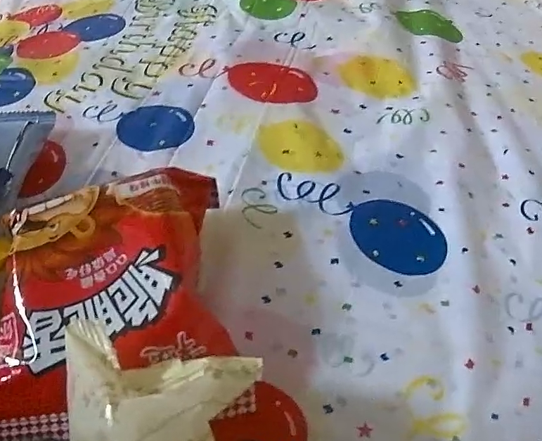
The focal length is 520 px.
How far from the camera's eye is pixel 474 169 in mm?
257

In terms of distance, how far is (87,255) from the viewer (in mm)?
188

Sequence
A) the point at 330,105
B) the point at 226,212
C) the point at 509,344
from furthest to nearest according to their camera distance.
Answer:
the point at 330,105 > the point at 226,212 > the point at 509,344

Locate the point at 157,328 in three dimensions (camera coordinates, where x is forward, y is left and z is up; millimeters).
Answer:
(170, 38, -36)

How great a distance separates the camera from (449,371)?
7.42 inches

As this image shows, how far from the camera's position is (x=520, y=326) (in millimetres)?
202

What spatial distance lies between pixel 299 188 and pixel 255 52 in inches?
4.68

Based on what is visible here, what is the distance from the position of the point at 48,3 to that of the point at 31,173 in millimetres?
219

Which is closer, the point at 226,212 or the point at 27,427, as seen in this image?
the point at 27,427

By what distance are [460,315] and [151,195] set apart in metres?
0.133

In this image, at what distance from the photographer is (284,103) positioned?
285mm

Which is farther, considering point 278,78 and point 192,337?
point 278,78

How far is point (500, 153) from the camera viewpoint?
10.52 inches

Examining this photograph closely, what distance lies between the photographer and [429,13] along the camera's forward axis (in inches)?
14.30

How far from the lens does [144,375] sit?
0.134m

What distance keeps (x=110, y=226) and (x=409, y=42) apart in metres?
0.243

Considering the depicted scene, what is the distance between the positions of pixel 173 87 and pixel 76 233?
136 mm

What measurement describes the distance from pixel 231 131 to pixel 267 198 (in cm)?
5.0

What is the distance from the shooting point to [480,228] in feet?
0.766

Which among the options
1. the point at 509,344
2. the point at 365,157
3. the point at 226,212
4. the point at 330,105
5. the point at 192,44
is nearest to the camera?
the point at 509,344

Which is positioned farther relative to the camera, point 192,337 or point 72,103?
point 72,103

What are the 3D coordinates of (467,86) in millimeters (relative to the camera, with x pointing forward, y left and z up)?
(304, -124, 86)

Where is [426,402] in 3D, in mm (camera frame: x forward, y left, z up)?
(181, -60, -64)
